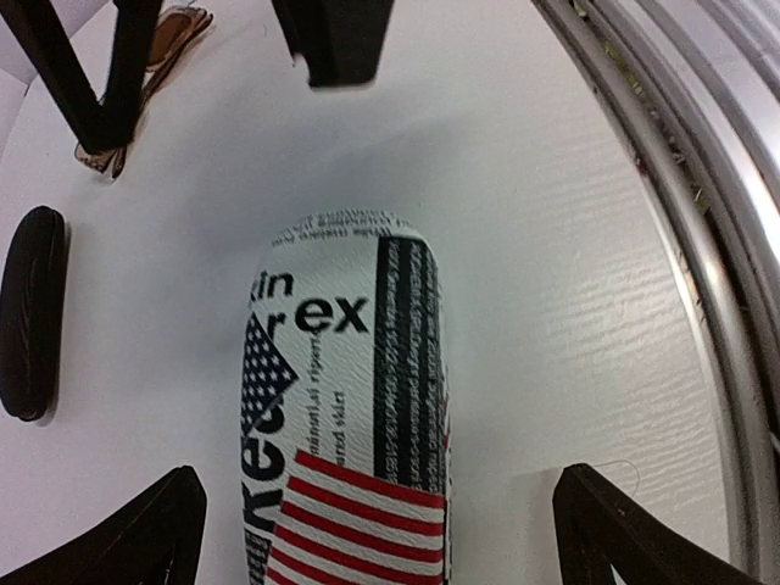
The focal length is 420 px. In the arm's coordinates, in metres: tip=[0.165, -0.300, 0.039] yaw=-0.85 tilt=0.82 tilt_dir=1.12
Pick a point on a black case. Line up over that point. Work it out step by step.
Black case: at (33, 277)
Where the gripper would land: (385, 496)
Offset right in the picture ≈ -0.263 m
Offset up in the picture ≈ 0.094 m
Picture right, in the arm's axes = (cos(yaw), sin(yaw)) = (cos(-0.85), sin(-0.85)) = (0.660, -0.751)
Picture up, in the arm's axes = (-sin(yaw), cos(yaw)) = (0.751, 0.660)
Move = offset right × picture right + offset up × picture up = -0.263 × (0.660, -0.751) + 0.094 × (0.751, 0.660) = (-0.103, 0.260) m
Goal = tip + move = (0.165, -0.300) + (-0.103, 0.260) = (0.062, -0.040) m
Length of the move = √((-0.103)² + 0.260²) = 0.280 m
Lined up before the move (within 0.02 m)? 0.280 ≥ 0.02, so no
